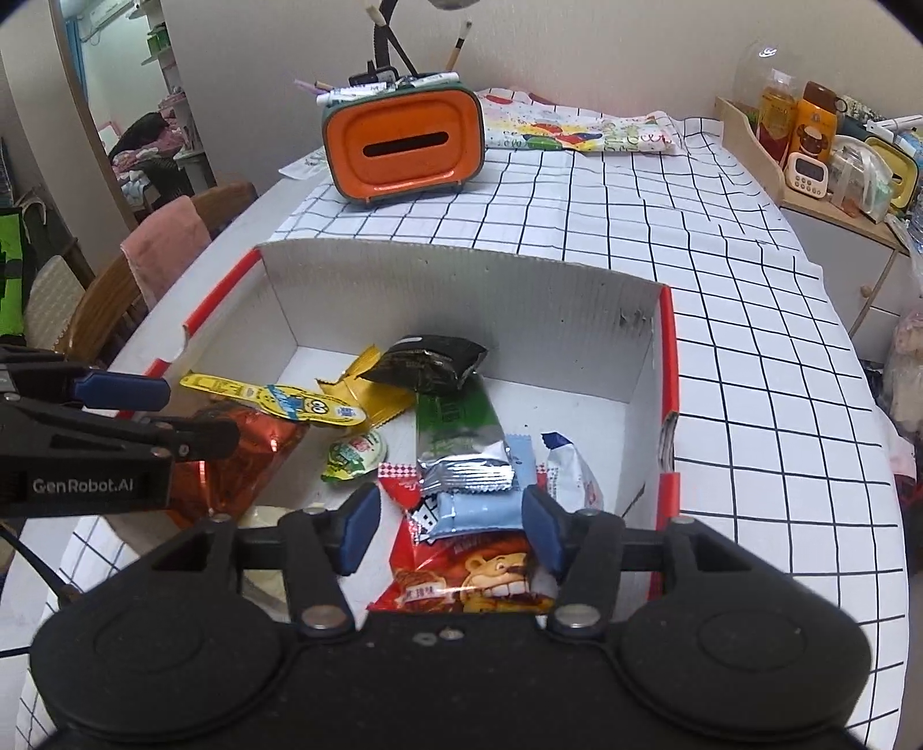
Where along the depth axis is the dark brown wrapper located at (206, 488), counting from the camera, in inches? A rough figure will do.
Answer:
7 in
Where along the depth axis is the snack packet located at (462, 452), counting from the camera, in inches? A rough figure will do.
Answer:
8 in
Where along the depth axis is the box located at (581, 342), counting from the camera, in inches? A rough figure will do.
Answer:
10 in
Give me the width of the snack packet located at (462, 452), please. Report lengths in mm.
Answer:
45 mm
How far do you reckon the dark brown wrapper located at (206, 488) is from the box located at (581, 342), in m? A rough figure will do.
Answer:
0.23 m
